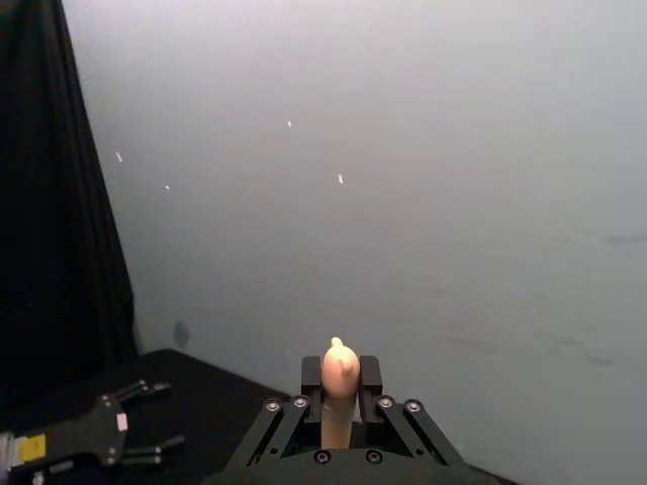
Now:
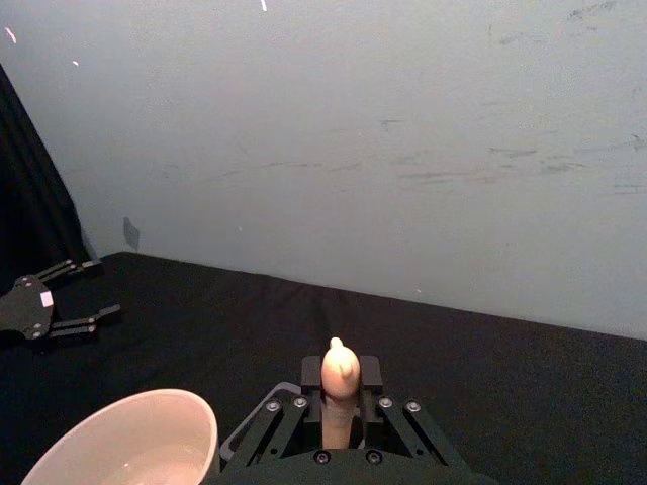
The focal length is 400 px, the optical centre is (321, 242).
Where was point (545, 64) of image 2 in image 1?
[586, 270]
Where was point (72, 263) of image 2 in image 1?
[145, 384]
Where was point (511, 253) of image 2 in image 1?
[554, 428]
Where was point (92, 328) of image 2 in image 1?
[158, 459]
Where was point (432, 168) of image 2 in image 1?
[479, 335]
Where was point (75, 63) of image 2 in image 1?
[165, 187]
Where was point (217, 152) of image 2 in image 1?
[278, 282]
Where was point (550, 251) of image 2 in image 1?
[595, 434]
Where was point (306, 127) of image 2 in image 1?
[364, 279]
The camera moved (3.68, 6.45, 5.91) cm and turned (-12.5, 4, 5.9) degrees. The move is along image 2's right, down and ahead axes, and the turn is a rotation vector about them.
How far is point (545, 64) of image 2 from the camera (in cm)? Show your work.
Match in image 1: (586, 270)
Lens distortion: small
Corrected for the turn = (586, 270) rotated by (12.5, -4, -5.9) degrees = (548, 158)
Parallax in y = 158 - 64 = 94 px
Pixels from centre = 158 - 242 = -84 px
Depth = (focal length * move down - pixels from centre * move ahead) / parallax = (400 * 6.45 - (-84) * 5.91) / 94 = (2580 - (-496.44)) / 94 = 3076.44 / 94 = 32.7 cm
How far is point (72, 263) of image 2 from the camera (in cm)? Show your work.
Match in image 1: (145, 384)
Lens distortion: small
Corrected for the turn = (145, 384) rotated by (12.5, -4, -5.9) degrees = (133, 312)
Parallax in x = 133 - 72 = 61 px
Pixels from centre = 133 - 321 = -188 px
Depth = (focal length * move right - pixels from centre * move ahead) / parallax = (400 * 3.68 - (-188) * 5.91) / 61 = (1472 - (-1111.08)) / 61 = 2583.08 / 61 = 42.3 cm
